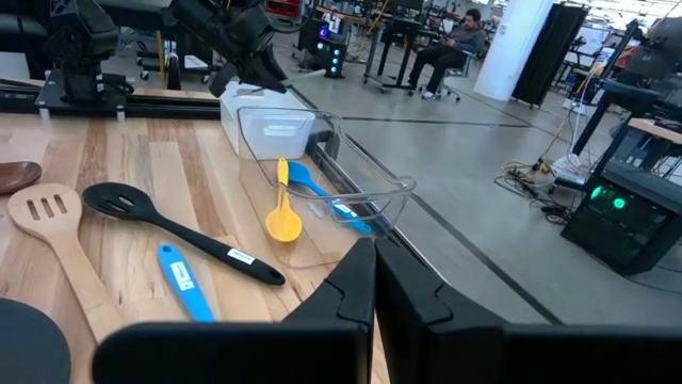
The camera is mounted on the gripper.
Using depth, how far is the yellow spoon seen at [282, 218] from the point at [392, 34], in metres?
4.96 m.
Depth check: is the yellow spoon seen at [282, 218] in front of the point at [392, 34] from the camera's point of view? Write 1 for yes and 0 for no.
1
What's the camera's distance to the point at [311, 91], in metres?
4.37 m.
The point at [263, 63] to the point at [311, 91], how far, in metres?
3.95 m.
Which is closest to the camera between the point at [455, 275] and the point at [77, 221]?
The point at [77, 221].
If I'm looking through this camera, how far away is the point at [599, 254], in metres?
2.34 m.
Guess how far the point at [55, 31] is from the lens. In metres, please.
0.54 m.
